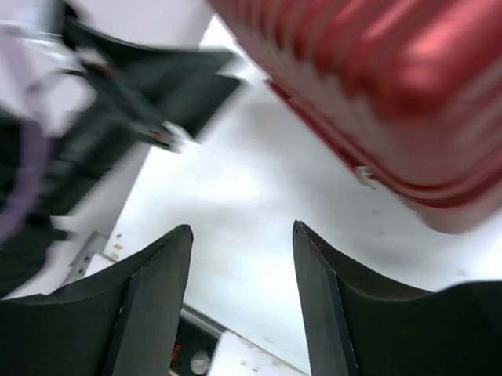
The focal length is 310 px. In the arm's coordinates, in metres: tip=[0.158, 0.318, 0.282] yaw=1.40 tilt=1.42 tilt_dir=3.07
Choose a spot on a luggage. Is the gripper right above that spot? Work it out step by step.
Luggage: at (376, 87)
Spot straight below the gripper: (379, 304)
Offset right in the picture ≈ 0.073 m
Offset up in the picture ≈ 0.079 m
Picture right, in the arm's axes = (cos(yaw), sin(yaw)) = (cos(1.40), sin(1.40)) = (0.170, 0.985)
Picture up, in the arm's axes = (-sin(yaw), cos(yaw)) = (-0.985, 0.170)
Move = offset right × picture right + offset up × picture up = 0.073 × (0.170, 0.985) + 0.079 × (-0.985, 0.170) = (-0.065, 0.085) m
New position = tip + move = (0.158, 0.318) + (-0.065, 0.085) = (0.093, 0.403) m
Distance to move = √((-0.065)² + 0.085²) = 0.107 m
Lined up (within 0.02 m)? 0.107 ≥ 0.02, so no
